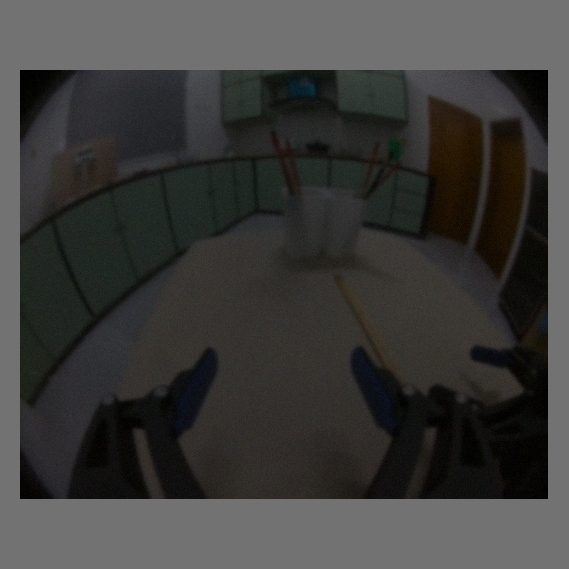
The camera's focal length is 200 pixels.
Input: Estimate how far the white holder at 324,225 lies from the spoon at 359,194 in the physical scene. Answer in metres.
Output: 0.102
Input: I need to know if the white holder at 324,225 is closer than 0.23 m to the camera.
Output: Nope.
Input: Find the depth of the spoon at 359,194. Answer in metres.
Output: 0.329
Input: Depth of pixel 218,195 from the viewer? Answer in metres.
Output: 1.720
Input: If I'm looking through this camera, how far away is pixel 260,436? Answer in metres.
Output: 0.139
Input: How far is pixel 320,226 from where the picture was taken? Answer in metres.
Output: 0.332
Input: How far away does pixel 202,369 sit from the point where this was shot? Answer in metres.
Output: 0.093
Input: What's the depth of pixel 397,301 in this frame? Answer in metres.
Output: 0.273
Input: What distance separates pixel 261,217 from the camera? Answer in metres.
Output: 2.327
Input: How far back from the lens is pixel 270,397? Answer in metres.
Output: 0.169
